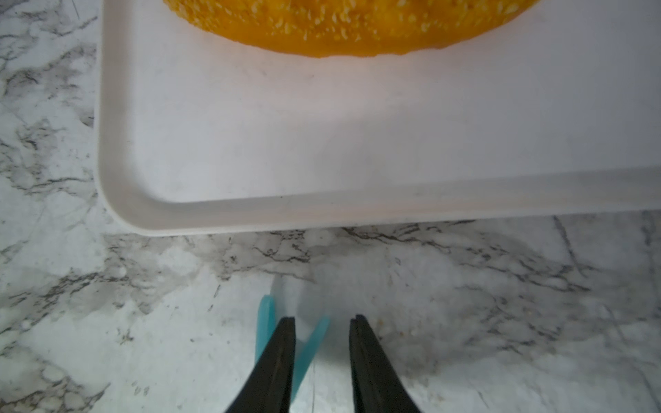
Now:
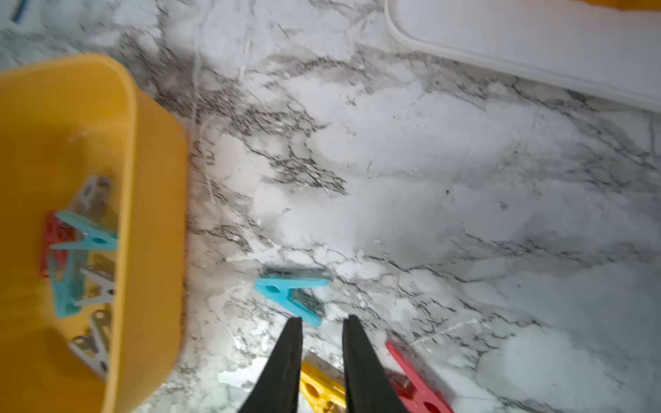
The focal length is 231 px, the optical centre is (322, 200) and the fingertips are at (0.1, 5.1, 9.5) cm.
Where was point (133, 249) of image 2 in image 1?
out of view
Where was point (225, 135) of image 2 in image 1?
out of view
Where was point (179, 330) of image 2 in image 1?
out of view
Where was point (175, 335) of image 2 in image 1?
out of view
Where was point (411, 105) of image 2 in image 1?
[210, 310]
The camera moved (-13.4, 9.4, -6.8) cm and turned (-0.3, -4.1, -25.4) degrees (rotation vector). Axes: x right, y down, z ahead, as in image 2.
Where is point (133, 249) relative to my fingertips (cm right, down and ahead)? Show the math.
Same point in image 1: out of view, so can't triangulate
Depth ~ 13.8 cm
Right of the camera = (x - centre x) * depth / focal length = (133 - 322) * 13.8 / 231 = -11.3 cm
Down from the camera = (y - centre y) * depth / focal length = (249 - 200) * 13.8 / 231 = 2.9 cm
Offset = (right, down, depth) - fingertips = (-11.3, 2.9, 13.8) - (0.1, 5.1, 9.5) = (-11.4, -2.2, 4.3) cm
Between the fingers? no
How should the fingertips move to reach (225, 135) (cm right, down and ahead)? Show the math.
Same point in image 1: out of view, so can't triangulate
Depth ~ 20.8 cm
Right of the camera ~ -8.7 cm
Down from the camera ~ -5.5 cm
Offset = (right, down, depth) - fingertips = (-8.7, -5.5, 20.8) - (0.1, 5.1, 9.5) = (-8.8, -10.6, 11.3) cm
Between the fingers? no
